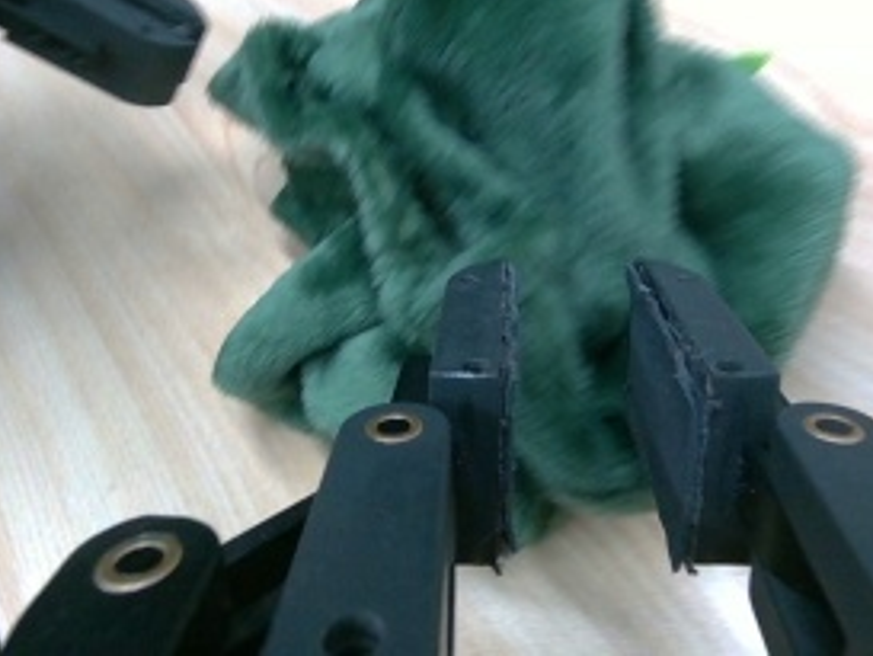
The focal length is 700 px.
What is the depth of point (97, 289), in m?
0.221
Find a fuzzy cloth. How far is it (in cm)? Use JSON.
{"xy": [490, 120], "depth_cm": 14.2}
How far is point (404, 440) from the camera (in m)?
0.067
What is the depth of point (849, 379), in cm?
15.8
